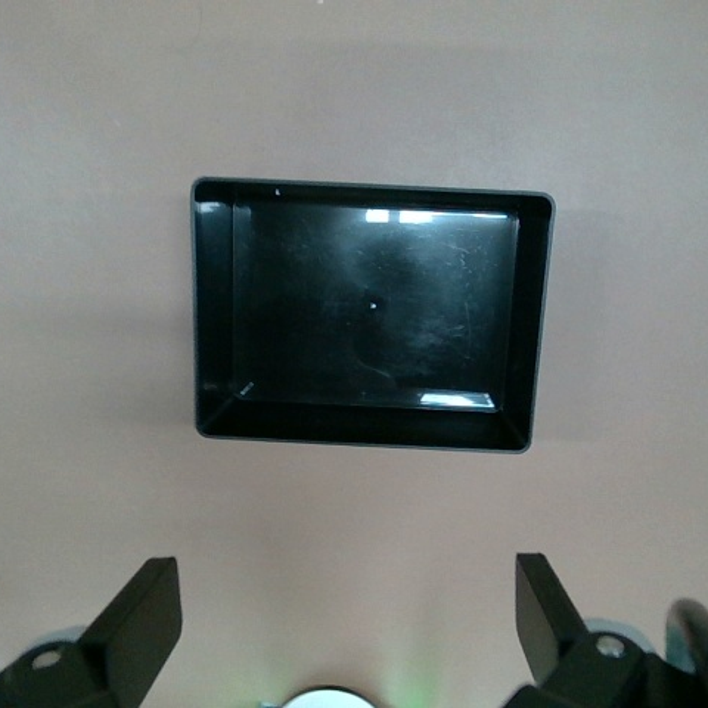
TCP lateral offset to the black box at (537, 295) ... Right: 16 cm
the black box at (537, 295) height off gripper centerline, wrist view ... Up: 7 cm
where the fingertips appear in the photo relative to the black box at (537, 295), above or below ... Below
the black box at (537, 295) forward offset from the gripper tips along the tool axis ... 39 cm
